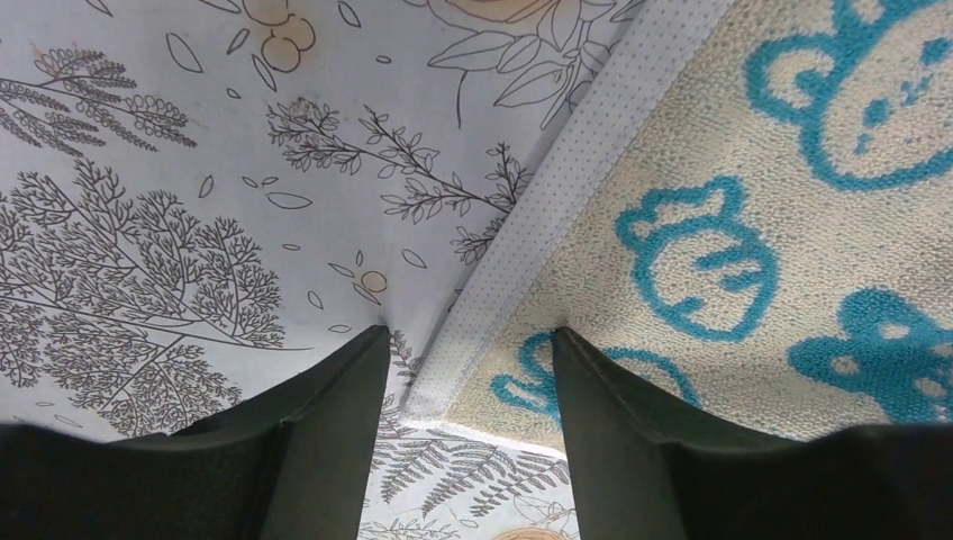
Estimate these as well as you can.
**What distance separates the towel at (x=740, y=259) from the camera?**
About 0.134 m from the camera.

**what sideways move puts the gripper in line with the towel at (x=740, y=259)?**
About 0.075 m to the right.

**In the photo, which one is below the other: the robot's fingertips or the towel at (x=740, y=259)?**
The robot's fingertips appear below the towel at (x=740, y=259) in the photo.

